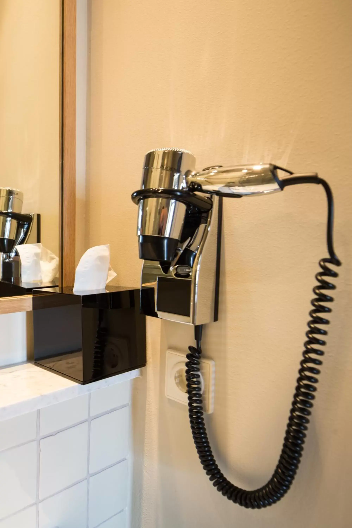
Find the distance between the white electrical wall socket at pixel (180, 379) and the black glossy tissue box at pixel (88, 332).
16.5 centimeters

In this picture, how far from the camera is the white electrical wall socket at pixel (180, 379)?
62.0 centimeters

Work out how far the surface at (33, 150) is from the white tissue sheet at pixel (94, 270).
30.8 centimeters

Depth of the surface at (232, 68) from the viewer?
55.2 centimeters

